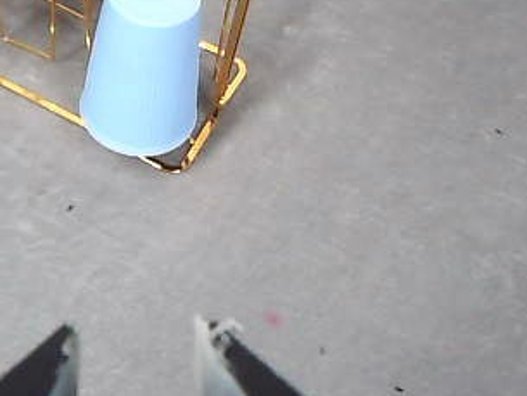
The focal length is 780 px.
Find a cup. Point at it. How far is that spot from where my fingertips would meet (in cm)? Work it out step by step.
Where the fingertips would meet: at (151, 343), depth: about 13.4 cm
Cup: at (140, 109), depth: about 49.0 cm
Ahead = object depth - fingertip depth = 49.0 - 13.4 = 35.6 cm
Right of the fingertips: about -0.7 cm
Down from the fingertips: about -7.8 cm
Distance = sqrt(ahead^2 + right^2 + down^2) = sqrt(35.6^2 + (-0.7)^2 + (-7.8)^2) = 36.5 cm
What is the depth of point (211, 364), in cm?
11.7
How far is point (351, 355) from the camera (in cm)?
50.7
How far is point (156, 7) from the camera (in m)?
0.445
